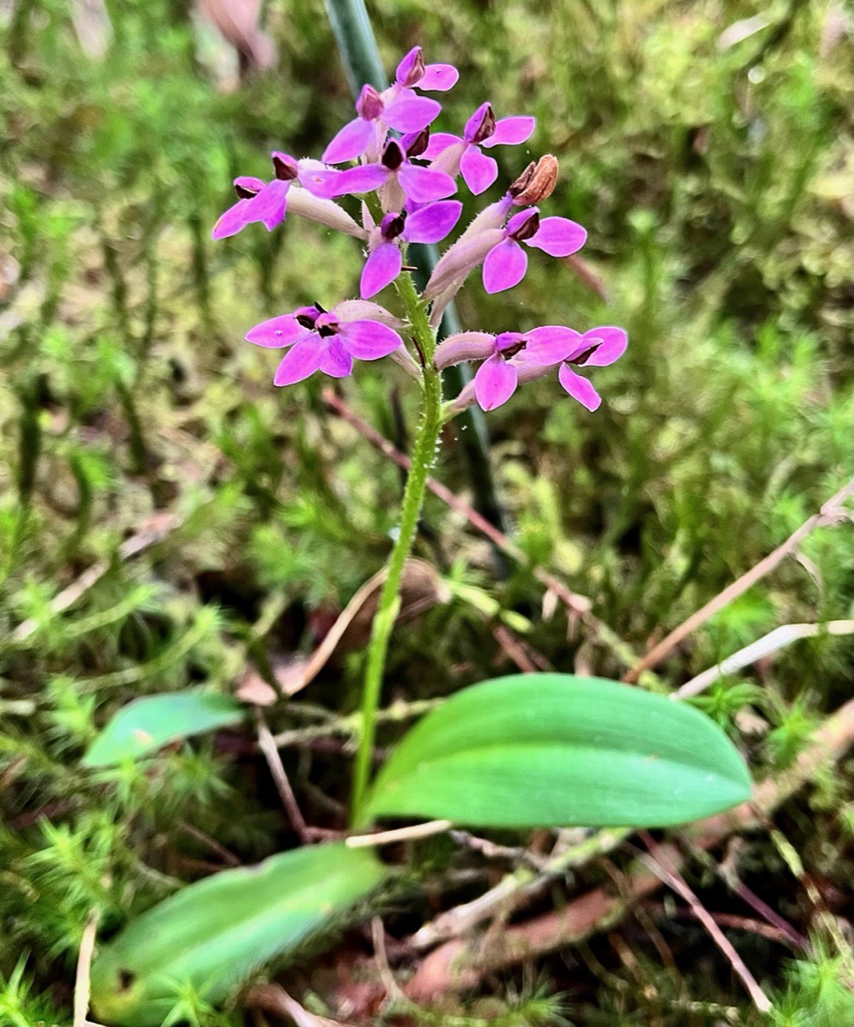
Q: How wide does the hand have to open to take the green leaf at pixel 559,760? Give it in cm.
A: 2.7 cm
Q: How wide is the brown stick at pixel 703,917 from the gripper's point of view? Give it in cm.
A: 0.2 cm
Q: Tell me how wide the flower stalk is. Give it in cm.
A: 0.3 cm
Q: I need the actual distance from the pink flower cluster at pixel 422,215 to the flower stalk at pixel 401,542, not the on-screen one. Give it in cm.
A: 6.7 cm
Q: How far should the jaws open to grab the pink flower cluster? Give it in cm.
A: 6.2 cm
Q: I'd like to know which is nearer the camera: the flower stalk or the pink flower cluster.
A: the pink flower cluster
